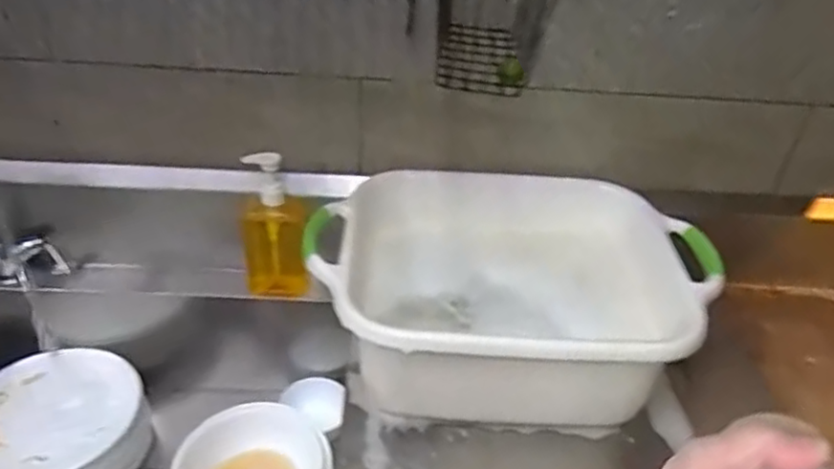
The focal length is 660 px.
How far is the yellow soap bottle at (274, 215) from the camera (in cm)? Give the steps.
Endpoints: (271, 151), (275, 296)
Actual span ≈ 20.6 cm
Apparent span = √((275 − 271)² + (296 − 151)²) = 145 px
Depth = focal length × actual span / apparent span = 660 × 20.6 / 145 = 93.8 cm
